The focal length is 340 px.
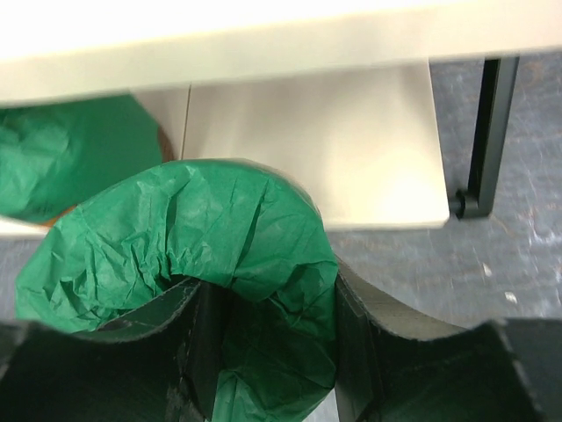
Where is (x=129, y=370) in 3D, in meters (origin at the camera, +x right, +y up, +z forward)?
(-0.022, -0.023, 0.050)

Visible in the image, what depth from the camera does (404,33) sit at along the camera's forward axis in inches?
3.55

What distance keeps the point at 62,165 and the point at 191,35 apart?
15.1 centimetres

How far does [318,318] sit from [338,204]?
0.185 meters

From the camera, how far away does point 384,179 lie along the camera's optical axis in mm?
283

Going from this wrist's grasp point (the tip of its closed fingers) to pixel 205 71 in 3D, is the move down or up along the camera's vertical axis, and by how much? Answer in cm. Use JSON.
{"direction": "up", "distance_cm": 6.3}

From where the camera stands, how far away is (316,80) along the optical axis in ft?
1.061

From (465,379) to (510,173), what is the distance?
310 millimetres

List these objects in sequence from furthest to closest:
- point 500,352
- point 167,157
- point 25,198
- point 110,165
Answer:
point 167,157, point 110,165, point 25,198, point 500,352

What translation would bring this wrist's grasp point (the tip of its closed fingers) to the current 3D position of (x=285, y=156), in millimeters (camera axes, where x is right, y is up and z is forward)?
(8, 70, 157)

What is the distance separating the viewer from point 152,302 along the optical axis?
91mm

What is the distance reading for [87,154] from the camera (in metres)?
0.212

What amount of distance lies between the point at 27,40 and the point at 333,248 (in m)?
0.248

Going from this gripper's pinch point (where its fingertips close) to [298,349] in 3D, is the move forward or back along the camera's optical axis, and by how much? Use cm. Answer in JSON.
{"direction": "back", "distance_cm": 4.1}

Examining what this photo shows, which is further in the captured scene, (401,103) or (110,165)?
(401,103)

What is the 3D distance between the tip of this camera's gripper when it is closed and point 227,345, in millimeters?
45

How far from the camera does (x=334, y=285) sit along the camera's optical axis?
0.112 metres

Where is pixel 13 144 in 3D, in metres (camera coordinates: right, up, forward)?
(-0.153, 0.039, 0.195)

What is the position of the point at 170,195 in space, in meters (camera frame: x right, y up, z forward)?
(-0.035, 0.005, 0.111)

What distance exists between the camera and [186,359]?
76 mm

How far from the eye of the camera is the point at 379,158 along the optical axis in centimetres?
28.9

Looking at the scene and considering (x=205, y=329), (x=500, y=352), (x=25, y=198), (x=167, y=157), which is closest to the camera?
(x=500, y=352)

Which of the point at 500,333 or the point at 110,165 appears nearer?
the point at 500,333

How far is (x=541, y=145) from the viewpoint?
295mm

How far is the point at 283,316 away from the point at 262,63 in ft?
0.252

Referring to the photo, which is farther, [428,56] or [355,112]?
[355,112]

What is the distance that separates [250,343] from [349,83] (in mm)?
270
